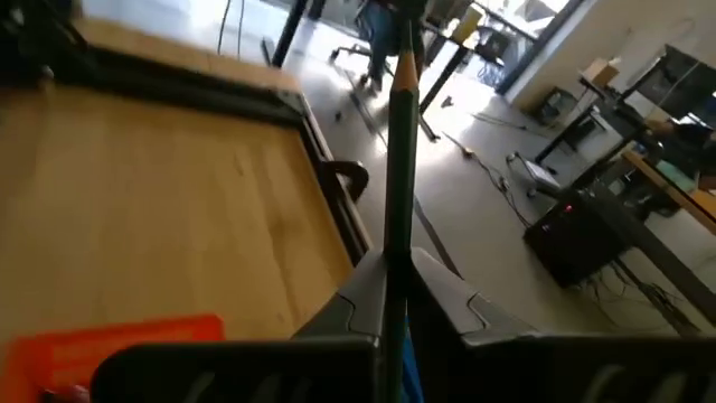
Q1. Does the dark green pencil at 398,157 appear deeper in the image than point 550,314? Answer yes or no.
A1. No

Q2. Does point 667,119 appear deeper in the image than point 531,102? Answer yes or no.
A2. No

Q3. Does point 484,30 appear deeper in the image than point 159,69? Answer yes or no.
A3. Yes

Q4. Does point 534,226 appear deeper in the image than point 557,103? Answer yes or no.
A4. No

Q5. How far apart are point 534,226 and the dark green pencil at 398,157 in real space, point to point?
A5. Approx. 286 centimeters

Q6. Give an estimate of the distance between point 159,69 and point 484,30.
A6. Approx. 266 centimeters

